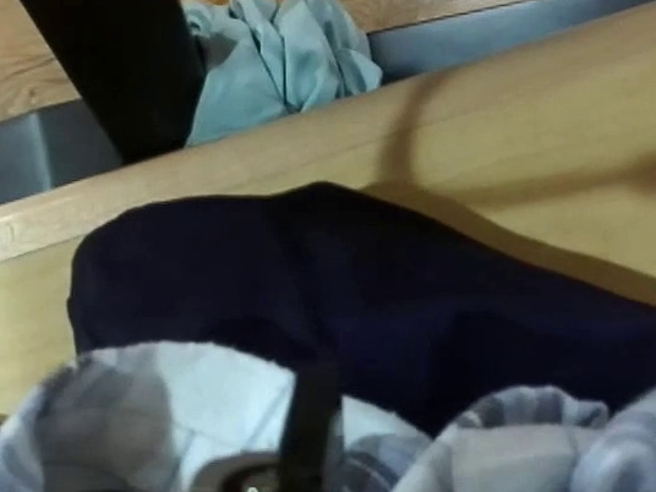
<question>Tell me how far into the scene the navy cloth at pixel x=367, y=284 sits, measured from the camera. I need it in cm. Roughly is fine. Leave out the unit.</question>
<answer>24</answer>
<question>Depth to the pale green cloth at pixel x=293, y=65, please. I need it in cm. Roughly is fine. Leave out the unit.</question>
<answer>63</answer>
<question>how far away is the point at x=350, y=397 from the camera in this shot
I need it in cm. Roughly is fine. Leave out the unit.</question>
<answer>23</answer>
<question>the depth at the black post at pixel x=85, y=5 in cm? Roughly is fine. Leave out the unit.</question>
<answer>52</answer>
